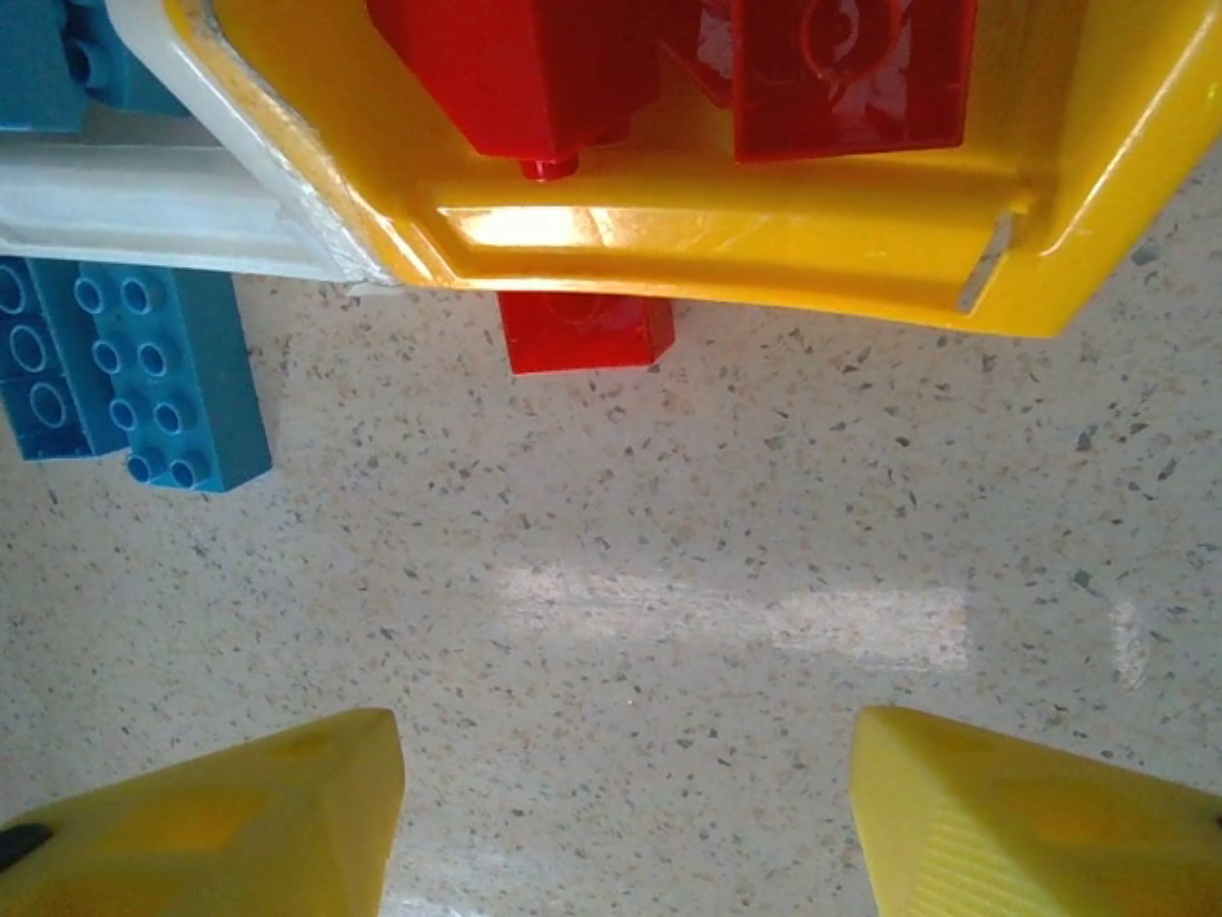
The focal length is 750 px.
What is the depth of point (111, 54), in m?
0.156
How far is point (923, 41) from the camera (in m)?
0.091
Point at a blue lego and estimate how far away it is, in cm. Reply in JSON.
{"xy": [172, 342], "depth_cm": 19.2}
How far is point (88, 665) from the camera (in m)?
0.294
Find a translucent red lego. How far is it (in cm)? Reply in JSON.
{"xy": [537, 77], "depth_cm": 10.0}
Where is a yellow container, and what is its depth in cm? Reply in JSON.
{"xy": [995, 234], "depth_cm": 9.9}
